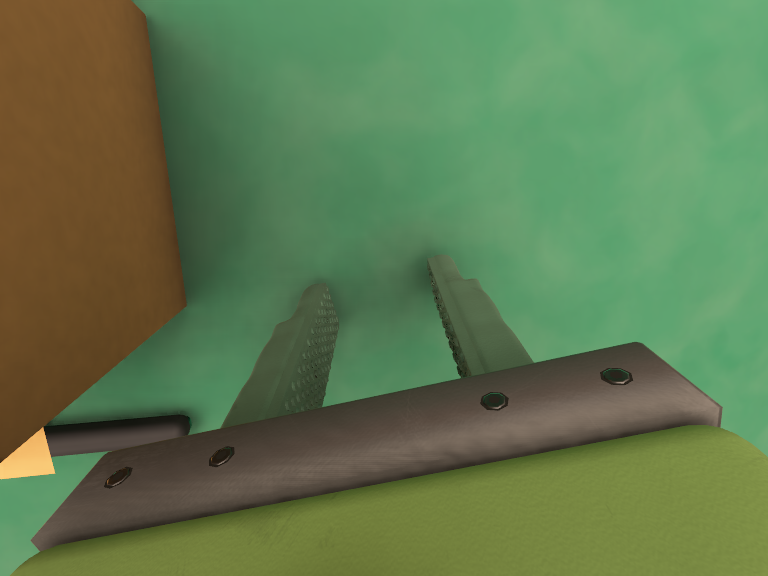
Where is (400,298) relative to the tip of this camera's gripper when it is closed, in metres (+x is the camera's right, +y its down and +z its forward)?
(0.010, 0.003, 0.009)

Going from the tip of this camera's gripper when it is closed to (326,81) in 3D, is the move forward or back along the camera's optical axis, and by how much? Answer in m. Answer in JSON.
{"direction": "back", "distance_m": 0.020}

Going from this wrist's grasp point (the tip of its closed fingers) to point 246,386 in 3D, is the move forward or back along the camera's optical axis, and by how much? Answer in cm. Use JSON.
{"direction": "back", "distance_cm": 7.4}

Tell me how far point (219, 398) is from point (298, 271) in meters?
0.077

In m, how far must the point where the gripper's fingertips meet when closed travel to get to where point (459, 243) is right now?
0.047

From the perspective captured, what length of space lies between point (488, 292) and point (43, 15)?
189 mm

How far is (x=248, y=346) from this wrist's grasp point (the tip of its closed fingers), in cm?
7.1

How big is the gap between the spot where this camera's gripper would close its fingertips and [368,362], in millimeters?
41

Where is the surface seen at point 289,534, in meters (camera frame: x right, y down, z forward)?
(-0.013, 0.033, 0.052)

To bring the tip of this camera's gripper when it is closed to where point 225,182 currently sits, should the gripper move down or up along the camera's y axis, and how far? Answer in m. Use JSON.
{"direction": "up", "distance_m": 0.049}

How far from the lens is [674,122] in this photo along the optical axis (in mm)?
194

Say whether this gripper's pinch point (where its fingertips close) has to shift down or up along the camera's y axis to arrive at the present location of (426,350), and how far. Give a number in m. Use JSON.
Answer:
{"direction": "down", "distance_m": 0.031}

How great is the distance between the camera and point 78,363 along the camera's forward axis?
0.100 m

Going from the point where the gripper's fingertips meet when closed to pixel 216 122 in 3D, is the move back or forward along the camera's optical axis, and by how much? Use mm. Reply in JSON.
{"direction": "back", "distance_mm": 23}

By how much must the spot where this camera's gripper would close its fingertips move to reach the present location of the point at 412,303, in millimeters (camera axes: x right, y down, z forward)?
(16, 6, 11)

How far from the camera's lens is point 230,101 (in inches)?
6.37

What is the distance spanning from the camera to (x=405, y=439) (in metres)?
0.063

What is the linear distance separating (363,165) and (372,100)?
0.028 meters

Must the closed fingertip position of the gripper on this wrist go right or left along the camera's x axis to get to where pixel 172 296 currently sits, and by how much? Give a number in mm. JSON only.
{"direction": "left", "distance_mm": 89}

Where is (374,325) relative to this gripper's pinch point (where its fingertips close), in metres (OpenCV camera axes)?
(-0.004, 0.017, 0.011)
